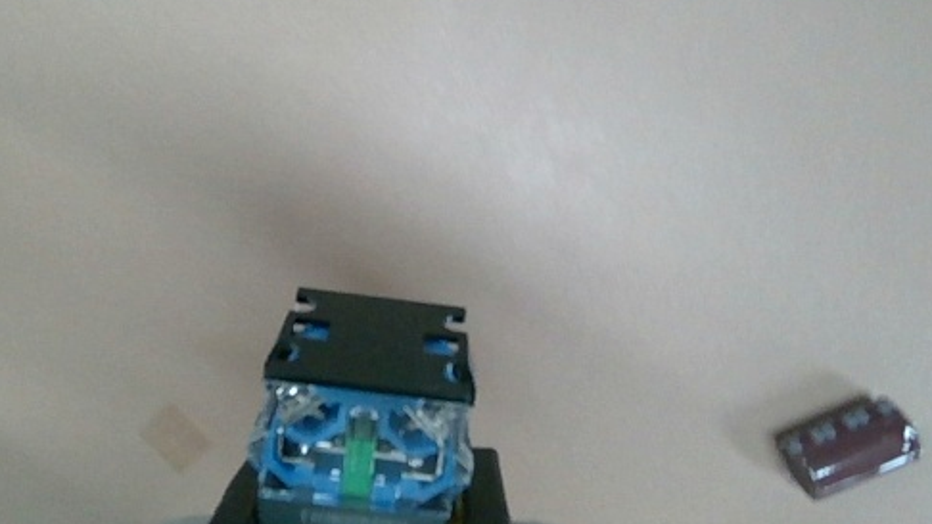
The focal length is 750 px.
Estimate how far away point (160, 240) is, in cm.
36.0
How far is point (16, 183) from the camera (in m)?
0.360
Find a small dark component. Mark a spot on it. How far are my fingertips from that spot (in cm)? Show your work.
Where the fingertips would meet: at (377, 490), depth ≈ 16.4 cm
Small dark component: at (863, 438), depth ≈ 33.1 cm
Ahead = object depth - fingertip depth = 33.1 - 16.4 = 16.7 cm
Right of the fingertips ≈ 20.7 cm
Down from the fingertips ≈ 3.9 cm
Straight-line distance = √(ahead² + right² + down²) = √(16.7² + 20.7² + 3.9²) = 26.9 cm
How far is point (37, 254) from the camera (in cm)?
36.2
